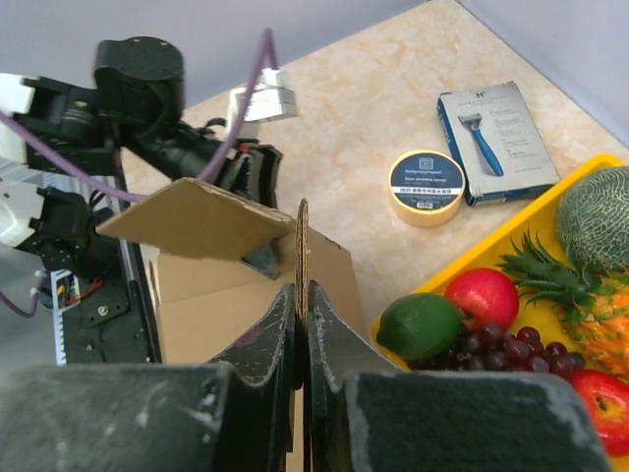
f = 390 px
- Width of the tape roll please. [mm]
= 99
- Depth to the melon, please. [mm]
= 397
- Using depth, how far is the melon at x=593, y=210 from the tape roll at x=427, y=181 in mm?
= 192
